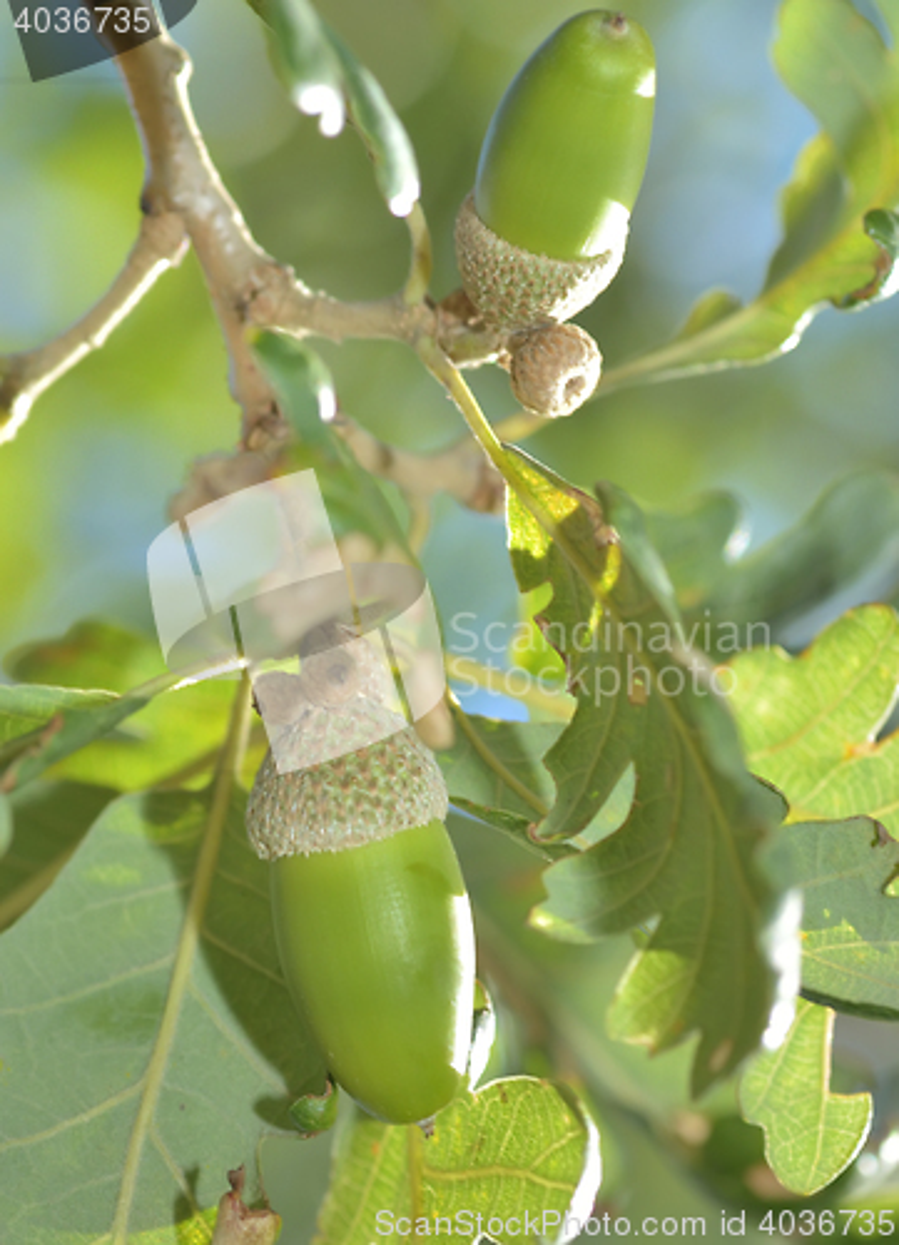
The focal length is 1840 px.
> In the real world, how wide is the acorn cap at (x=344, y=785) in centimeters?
1.5
